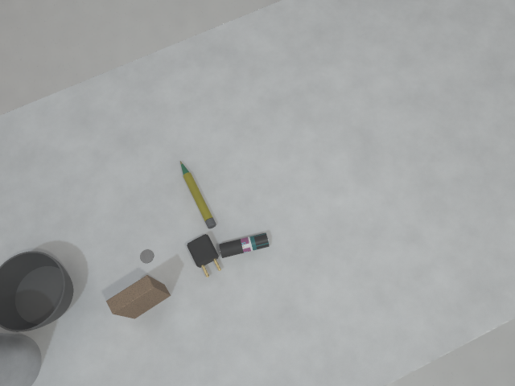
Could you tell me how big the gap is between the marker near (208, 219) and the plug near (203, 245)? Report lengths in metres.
0.011
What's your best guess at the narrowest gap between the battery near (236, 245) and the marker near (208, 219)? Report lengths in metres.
0.030
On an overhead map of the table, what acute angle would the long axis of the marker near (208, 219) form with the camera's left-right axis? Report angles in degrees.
63
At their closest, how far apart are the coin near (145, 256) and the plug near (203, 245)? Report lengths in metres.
0.053
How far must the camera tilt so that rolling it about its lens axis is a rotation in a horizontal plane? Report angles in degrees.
20
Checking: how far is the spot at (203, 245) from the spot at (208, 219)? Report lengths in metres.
0.043
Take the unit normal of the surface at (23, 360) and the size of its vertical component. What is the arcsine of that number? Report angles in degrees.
1
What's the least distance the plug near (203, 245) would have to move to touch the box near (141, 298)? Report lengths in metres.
0.053
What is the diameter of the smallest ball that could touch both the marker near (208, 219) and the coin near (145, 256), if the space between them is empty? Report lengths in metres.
0.088
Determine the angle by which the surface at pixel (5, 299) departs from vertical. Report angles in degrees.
15
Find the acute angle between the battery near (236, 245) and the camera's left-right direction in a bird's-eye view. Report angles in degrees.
13
